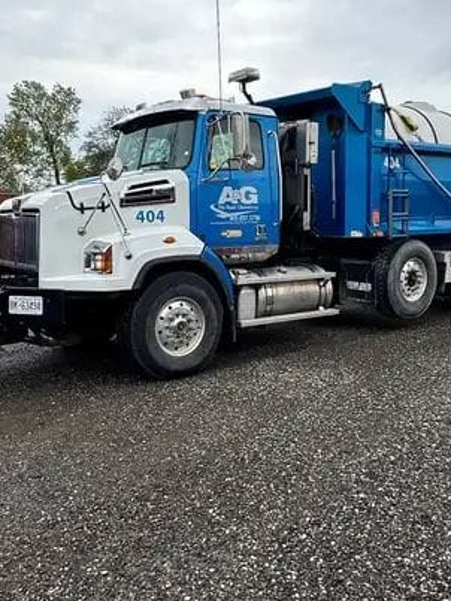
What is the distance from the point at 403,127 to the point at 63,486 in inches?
246

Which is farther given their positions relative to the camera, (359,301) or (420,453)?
(359,301)

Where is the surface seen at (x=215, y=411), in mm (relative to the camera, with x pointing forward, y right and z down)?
(5229, -73, 875)

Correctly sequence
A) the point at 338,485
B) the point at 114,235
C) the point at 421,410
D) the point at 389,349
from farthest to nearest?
the point at 389,349 > the point at 114,235 > the point at 421,410 > the point at 338,485

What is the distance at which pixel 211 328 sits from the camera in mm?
6487

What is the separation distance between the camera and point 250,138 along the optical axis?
22.7ft

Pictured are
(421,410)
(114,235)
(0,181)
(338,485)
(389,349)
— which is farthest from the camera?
(0,181)

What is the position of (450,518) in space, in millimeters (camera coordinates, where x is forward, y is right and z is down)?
(3349, 1153, 1108)

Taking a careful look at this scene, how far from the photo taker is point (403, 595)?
2.75m

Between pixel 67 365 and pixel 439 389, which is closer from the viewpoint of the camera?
pixel 439 389

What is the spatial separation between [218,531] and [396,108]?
6.50 meters

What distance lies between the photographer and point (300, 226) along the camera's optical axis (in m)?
7.96

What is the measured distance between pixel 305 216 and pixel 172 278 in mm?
2352

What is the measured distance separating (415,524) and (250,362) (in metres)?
3.64

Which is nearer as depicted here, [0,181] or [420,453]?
[420,453]

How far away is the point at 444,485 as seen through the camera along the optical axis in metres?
3.73

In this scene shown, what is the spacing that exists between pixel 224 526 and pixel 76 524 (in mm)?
778

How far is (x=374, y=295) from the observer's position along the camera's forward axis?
7922 mm

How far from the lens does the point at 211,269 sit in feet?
21.3

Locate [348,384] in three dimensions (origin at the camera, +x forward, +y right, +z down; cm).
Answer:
(584, 111, 75)

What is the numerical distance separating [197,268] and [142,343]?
3.15 feet

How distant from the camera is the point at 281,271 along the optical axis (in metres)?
7.50

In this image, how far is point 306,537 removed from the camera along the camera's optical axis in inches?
128
